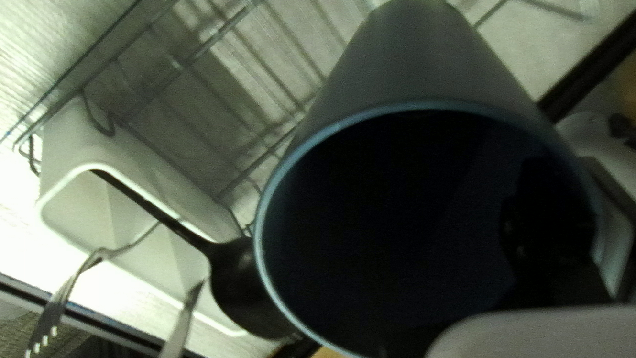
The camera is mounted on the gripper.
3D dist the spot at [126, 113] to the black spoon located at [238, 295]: 5.9 inches
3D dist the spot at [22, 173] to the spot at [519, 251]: 12.3 inches
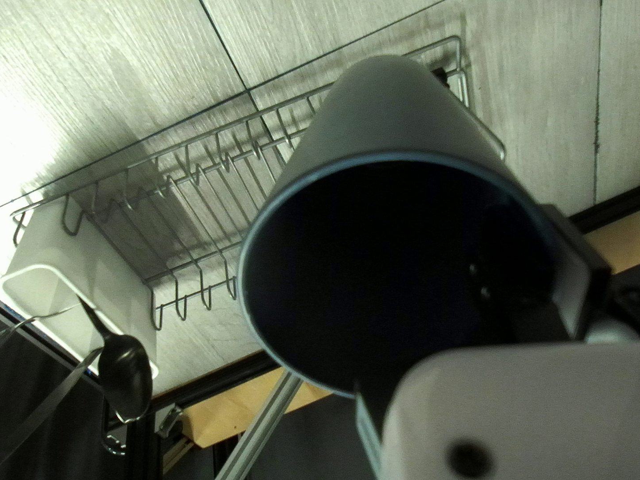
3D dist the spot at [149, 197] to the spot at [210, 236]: 2.8 inches
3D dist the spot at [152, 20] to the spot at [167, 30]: 0.5 inches
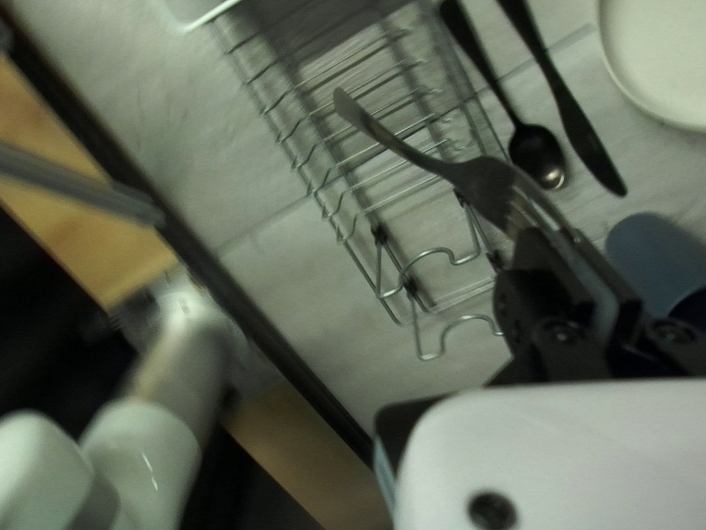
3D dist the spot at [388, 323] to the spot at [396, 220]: 4.9 inches
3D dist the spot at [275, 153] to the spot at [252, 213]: 2.7 inches
